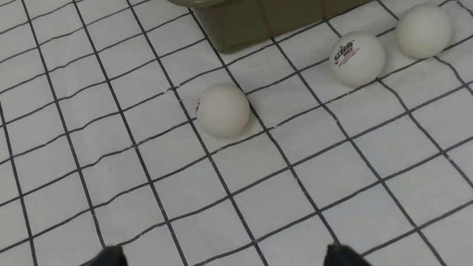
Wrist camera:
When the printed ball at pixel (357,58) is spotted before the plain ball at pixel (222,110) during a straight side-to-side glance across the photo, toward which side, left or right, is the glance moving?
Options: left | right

left

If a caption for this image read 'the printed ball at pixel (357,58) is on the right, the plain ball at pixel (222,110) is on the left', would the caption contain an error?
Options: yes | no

no

